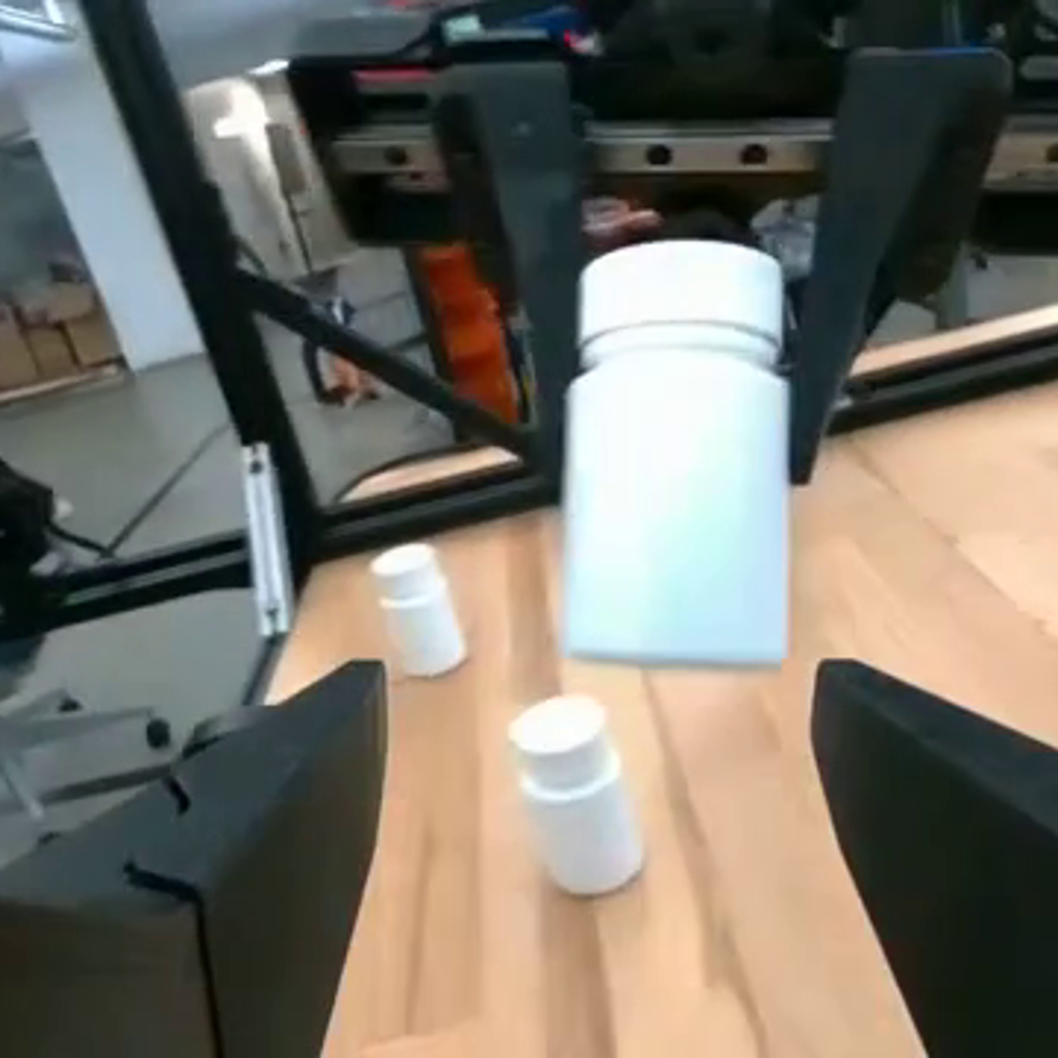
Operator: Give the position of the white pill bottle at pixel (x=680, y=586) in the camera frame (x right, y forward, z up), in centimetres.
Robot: [2.8, 15.0, -0.9]
